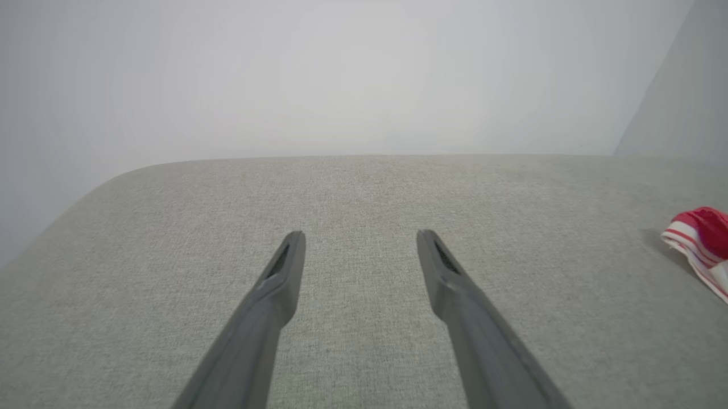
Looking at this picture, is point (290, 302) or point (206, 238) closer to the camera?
point (290, 302)

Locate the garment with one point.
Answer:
[702, 238]

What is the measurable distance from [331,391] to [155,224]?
0.806 ft

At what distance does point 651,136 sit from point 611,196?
52.9 centimetres

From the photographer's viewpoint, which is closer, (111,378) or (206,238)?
(111,378)

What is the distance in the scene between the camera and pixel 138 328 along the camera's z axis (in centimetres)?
18.9

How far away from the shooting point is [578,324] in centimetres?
19.0

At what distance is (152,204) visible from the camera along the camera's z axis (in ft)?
1.047

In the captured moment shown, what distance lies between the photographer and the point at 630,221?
0.927 ft

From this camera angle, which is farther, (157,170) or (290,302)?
(157,170)

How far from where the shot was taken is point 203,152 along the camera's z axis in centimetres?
56.5

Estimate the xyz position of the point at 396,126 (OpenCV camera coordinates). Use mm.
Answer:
(71, -141, 586)

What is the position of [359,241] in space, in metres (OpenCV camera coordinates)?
(-0.003, 0.042, 0.254)

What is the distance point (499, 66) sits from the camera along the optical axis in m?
0.541

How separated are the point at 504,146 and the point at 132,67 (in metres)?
0.748

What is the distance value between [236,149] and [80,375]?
461 millimetres

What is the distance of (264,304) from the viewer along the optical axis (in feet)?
0.235

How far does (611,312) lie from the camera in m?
0.196

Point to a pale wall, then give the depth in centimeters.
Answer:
(341,74), 51.5 centimeters
